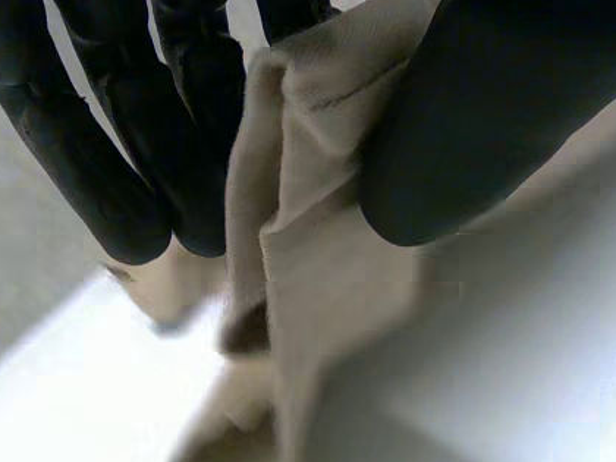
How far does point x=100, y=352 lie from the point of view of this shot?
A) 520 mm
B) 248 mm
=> A
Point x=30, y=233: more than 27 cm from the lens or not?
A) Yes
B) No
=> A
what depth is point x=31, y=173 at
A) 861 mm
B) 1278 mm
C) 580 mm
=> C
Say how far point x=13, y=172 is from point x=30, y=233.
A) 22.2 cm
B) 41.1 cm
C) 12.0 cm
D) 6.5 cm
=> D
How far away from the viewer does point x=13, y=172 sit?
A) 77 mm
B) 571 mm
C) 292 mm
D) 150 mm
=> B
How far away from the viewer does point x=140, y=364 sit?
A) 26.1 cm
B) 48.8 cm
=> B
